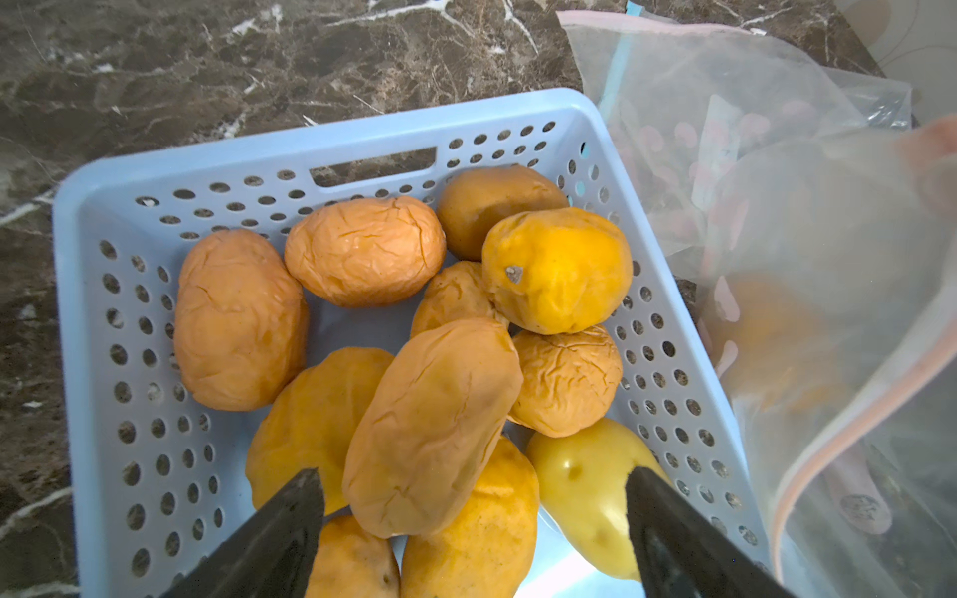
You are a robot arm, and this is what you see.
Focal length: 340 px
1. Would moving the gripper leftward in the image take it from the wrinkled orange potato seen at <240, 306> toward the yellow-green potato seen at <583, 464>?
no
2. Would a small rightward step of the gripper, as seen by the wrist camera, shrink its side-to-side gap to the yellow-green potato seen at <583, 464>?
yes
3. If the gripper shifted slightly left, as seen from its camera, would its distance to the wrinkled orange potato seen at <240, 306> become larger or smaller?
smaller
